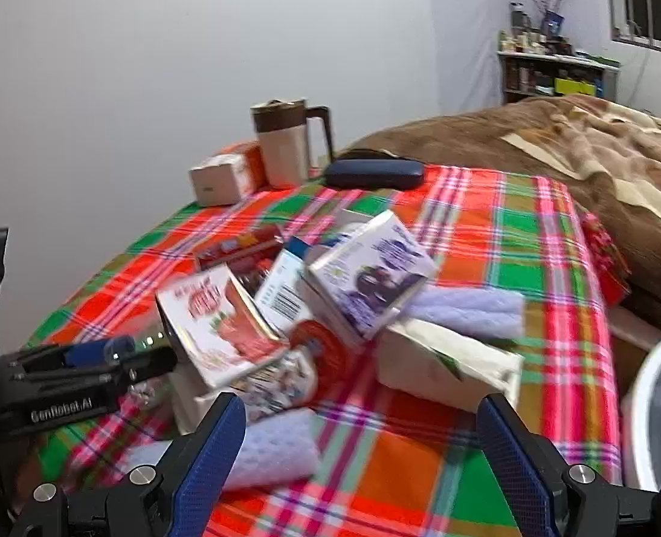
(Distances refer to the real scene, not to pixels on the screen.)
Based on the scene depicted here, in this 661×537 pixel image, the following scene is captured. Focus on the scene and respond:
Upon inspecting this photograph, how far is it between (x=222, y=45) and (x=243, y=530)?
1.254 m

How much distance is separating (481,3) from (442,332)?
92.56 inches

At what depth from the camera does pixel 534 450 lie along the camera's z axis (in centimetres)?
7.5

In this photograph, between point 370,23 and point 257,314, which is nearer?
point 257,314

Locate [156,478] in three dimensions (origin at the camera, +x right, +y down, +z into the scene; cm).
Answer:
(-4.2, 4.8, 7.0)

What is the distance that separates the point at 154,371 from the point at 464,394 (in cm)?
18.1

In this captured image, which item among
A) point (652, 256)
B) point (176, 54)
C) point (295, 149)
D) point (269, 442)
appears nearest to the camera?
point (269, 442)

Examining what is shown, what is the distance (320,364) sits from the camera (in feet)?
0.733

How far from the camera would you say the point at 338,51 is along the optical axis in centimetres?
128.7

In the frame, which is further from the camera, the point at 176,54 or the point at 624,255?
the point at 176,54

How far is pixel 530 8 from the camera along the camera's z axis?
5.937 ft

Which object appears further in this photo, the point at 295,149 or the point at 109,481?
the point at 295,149

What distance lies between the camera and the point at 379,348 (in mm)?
221

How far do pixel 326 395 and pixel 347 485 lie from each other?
0.067m

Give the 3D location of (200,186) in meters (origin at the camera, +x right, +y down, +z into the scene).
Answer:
(-0.211, -0.135, 0.567)

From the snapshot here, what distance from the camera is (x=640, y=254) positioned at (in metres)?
0.375

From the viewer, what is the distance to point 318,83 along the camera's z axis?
129.3cm

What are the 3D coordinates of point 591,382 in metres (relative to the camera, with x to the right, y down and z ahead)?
(0.170, 0.071, 0.190)

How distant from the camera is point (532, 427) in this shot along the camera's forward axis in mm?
180

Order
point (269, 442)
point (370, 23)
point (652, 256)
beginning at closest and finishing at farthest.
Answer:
point (269, 442) < point (652, 256) < point (370, 23)

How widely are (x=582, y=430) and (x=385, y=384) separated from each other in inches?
5.10

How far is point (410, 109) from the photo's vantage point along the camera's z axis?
1633 millimetres

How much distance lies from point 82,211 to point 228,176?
2.230 feet
